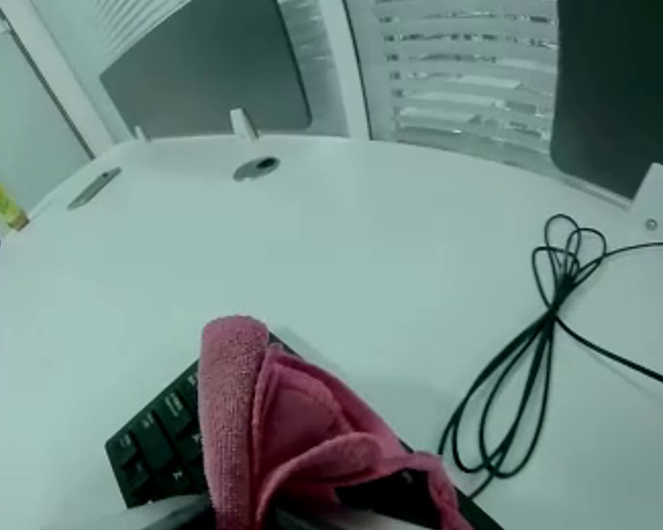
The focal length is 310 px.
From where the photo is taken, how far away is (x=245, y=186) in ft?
1.316

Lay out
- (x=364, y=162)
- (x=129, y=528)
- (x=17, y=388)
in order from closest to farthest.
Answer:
(x=129, y=528) → (x=17, y=388) → (x=364, y=162)

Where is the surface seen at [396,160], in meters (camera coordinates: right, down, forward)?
(0.077, -0.122, 0.376)

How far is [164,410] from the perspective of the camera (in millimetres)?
141

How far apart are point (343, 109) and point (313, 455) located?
44.7cm

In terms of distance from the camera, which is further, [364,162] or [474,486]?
[364,162]

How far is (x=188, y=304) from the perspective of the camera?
0.788 ft

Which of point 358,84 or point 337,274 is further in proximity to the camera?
point 358,84

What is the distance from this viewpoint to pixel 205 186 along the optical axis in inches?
17.15

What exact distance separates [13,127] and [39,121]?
0.603ft

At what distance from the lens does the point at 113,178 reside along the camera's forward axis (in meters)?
0.669

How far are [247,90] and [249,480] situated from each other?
557 millimetres

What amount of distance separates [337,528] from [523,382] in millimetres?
134

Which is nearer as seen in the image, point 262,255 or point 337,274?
point 337,274

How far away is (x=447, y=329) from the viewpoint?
0.614 ft

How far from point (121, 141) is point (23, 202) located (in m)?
1.306

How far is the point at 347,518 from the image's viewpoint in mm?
72

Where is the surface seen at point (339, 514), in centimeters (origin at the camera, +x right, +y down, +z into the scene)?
(0.7, 7.3, 7.4)

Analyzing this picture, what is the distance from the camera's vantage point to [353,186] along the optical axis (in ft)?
1.121

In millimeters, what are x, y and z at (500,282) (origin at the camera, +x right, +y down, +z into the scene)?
(116, 8, 211)

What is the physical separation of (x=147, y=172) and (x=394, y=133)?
50.0 cm

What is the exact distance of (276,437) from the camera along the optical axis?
0.296 ft

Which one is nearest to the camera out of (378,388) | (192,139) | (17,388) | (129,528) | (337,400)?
(129,528)
